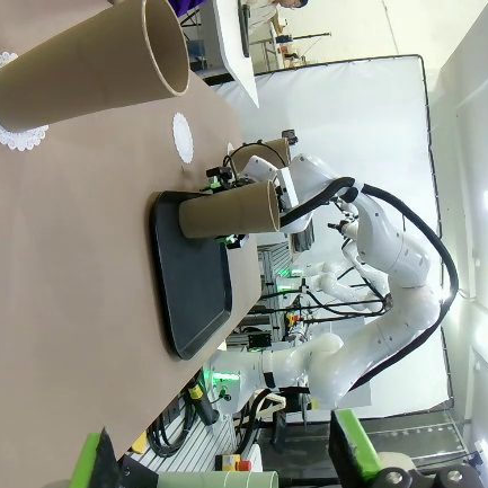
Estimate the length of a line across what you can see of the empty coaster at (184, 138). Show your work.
Physical size ≈ 10.1 cm
Edges: (178, 112), (187, 164)
Size in pixels = √((187 - 178)² + (164 - 112)²) = 53 px
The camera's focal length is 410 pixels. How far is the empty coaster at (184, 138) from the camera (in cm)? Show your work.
Distance from the camera = focal length · physical size / size in pixels = 410 · 10.1 / 53 = 78.1 cm
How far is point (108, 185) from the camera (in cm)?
47.1
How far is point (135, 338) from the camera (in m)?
0.52
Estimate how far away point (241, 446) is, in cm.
135.6
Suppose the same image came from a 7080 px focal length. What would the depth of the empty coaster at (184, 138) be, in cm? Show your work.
Distance from the camera = focal length · physical size / size in pixels = 7080 · 10.1 / 53 = 1349.2 cm
